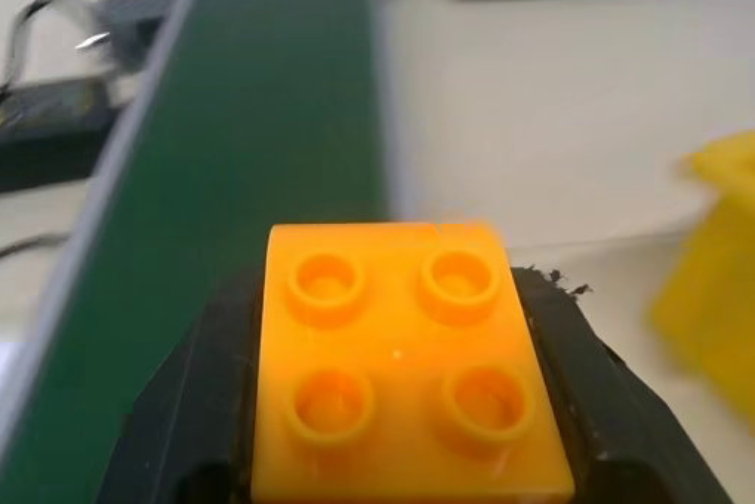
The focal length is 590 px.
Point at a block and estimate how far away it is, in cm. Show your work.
Pixel: (400, 380)
Endpoints: (256, 400), (548, 400)
Size in pixels = 548 - 256 = 292 px
Physical size ≈ 3.2 cm
Depth = focal length × physical size / size in pixels = 590 × 3.2 / 292 = 6.5 cm
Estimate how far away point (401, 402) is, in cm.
6.4
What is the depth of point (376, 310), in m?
0.072
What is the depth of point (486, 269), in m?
0.074
